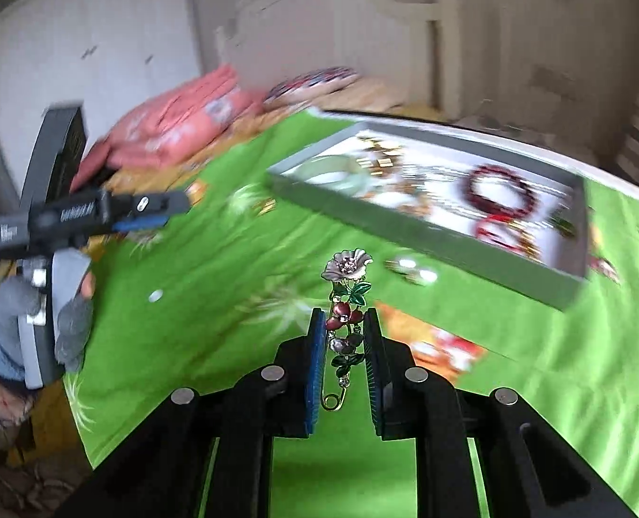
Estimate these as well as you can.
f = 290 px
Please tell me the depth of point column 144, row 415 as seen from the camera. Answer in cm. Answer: 13.9 centimeters
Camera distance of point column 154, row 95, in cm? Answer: 165.5 centimeters
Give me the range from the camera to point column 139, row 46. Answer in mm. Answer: 1360 millimeters
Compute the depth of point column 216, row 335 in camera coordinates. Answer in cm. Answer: 18.0 centimeters
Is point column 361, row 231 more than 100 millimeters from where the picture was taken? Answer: Yep
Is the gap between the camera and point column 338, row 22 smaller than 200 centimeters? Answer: Yep
